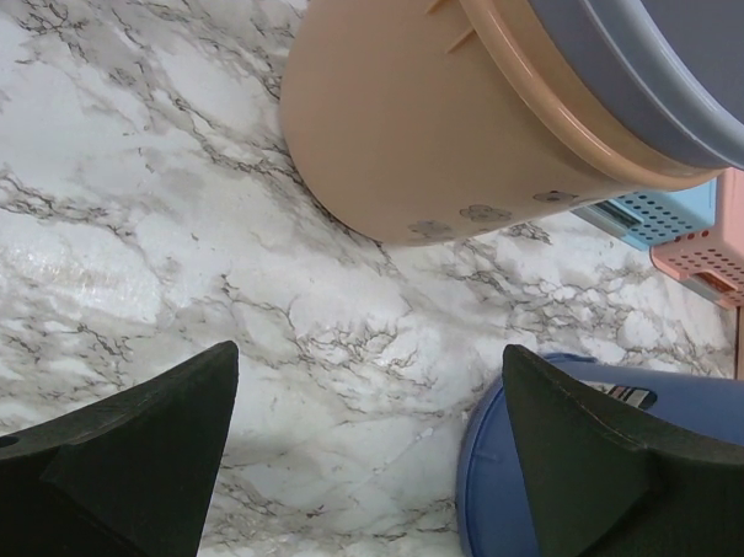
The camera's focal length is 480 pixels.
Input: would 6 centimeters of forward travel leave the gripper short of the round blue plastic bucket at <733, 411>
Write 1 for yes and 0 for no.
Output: 0
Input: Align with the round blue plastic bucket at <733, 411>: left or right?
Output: right
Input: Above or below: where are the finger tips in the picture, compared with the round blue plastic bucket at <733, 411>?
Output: above
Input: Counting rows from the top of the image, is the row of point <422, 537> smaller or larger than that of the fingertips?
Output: larger
